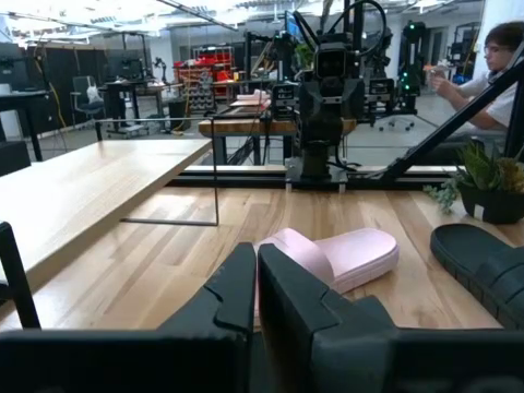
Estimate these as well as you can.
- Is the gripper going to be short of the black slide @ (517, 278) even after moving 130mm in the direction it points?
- Yes
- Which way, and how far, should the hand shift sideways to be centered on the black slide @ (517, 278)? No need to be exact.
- 262mm to the right
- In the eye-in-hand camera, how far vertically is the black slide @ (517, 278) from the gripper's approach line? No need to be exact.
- 127mm down
